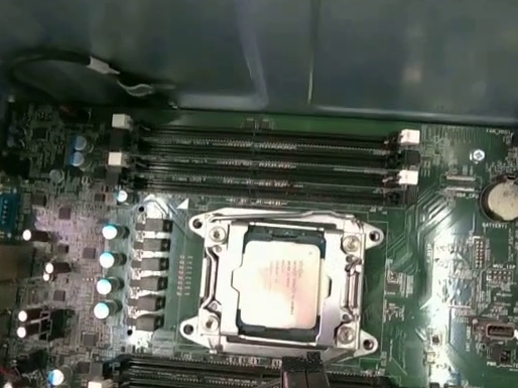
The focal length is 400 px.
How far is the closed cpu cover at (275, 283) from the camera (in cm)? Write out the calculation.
Actual size ≈ 8.3 cm
Edges: (201, 279), (362, 288)
Apparent size = √((362 - 201)² + (288 - 279)²) = 161 px
Depth = focal length · actual size / apparent size = 400 · 8.3 / 161 = 20.6 cm
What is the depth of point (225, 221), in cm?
21.2
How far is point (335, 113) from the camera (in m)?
0.213
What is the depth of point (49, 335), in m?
0.203
